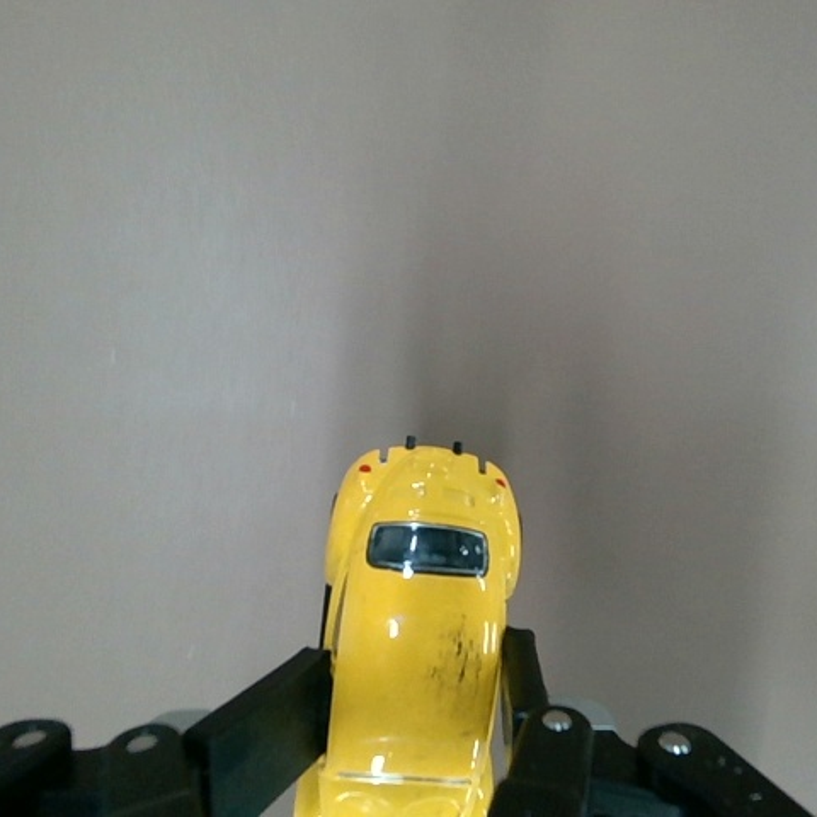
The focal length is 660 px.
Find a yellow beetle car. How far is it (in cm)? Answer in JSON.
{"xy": [422, 543], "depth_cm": 14.8}
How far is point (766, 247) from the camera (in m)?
0.397
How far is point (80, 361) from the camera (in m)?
0.339
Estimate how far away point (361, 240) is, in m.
0.356
